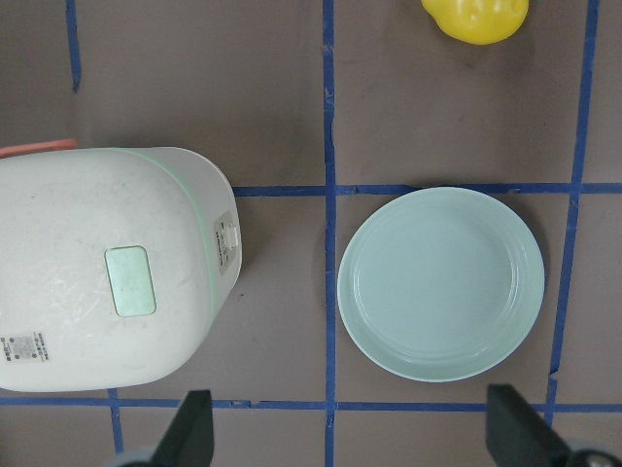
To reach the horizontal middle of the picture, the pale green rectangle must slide right.
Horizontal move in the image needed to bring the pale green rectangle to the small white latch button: right.
